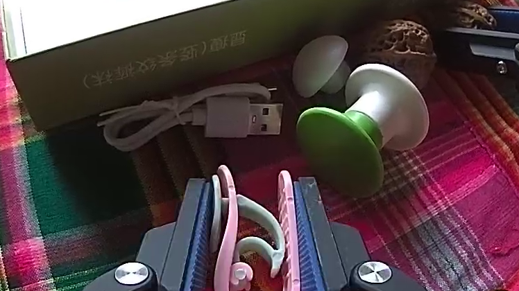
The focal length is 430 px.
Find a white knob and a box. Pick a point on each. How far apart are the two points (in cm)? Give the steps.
White knob: at (319, 64), depth ≈ 14.7 cm
Box: at (250, 34), depth ≈ 15.4 cm
Difference across the image ≈ 2.6 cm
Depth difference = 15.4 - 14.7 = 0.7 cm
Straight-line distance = sqrt(difference across the image^2 + depth difference^2) = sqrt(2.6^2 + 0.7^2) = 2.7 cm
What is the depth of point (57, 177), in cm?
13.2
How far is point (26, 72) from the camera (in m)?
0.116
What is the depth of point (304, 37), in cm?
17.3
